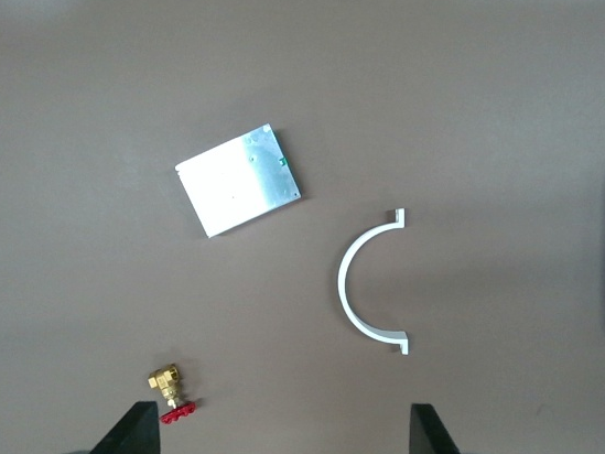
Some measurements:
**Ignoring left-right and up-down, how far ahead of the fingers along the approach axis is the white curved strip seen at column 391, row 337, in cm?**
Around 41.9 centimeters.

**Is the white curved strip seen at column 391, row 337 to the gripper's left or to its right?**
Right.

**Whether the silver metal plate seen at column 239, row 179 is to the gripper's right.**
No.

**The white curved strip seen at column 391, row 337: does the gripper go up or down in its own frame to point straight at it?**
Down.

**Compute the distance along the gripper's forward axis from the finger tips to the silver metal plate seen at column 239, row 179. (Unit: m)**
Around 0.385 meters.

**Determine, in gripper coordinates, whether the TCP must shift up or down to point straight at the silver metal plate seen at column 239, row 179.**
Up.

